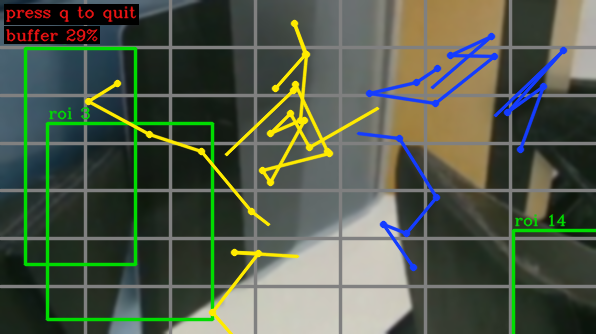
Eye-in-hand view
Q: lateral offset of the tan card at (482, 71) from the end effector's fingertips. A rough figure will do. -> Right by 6 cm.
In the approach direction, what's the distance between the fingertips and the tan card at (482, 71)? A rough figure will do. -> 4 cm.
